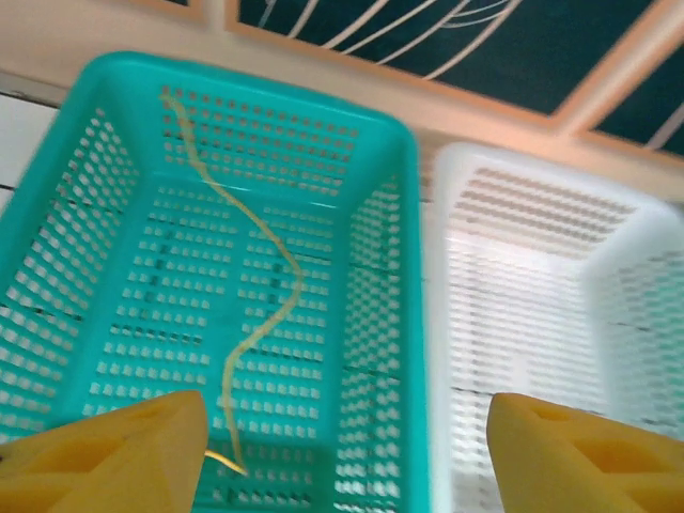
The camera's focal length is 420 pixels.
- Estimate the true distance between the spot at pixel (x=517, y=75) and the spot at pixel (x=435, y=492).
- It comes to 0.344 m.
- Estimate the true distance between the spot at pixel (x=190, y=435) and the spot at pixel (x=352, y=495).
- It comes to 0.237 m.
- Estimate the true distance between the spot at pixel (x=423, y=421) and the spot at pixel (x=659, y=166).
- It comes to 0.403 m.
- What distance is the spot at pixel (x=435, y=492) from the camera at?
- About 0.231 m from the camera.
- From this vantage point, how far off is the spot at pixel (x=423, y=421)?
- Roughly 0.248 m from the viewpoint.
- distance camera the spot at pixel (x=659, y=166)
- 0.446 m or so.
